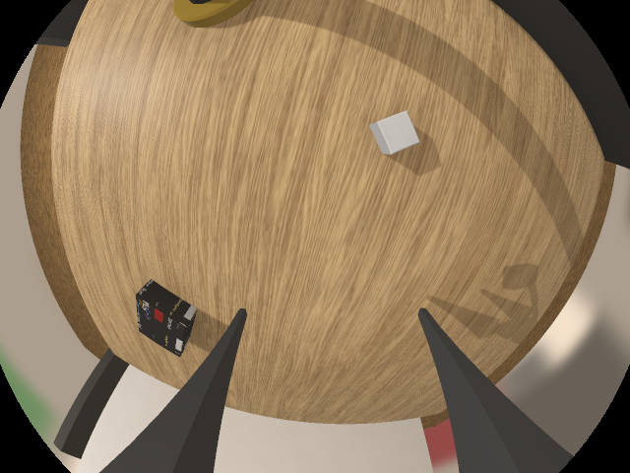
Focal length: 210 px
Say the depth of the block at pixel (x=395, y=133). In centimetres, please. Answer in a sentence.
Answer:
Along the camera's viewing axis, the block at pixel (x=395, y=133) is 13.6 centimetres out.
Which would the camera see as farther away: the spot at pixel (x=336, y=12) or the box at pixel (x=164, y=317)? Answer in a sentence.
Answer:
Comparing how far the spot at pixel (x=336, y=12) and the box at pixel (x=164, y=317) are from the camera, the farther is the box at pixel (x=164, y=317).
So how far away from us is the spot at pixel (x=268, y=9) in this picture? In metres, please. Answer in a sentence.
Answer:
The distance from the camera to the spot at pixel (x=268, y=9) is 0.109 metres.
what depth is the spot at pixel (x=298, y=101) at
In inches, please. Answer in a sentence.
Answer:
Along the camera's viewing axis, the spot at pixel (x=298, y=101) is 5.9 inches out.
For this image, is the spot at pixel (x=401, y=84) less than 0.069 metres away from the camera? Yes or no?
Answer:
no
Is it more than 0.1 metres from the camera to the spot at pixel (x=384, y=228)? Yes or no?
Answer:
yes
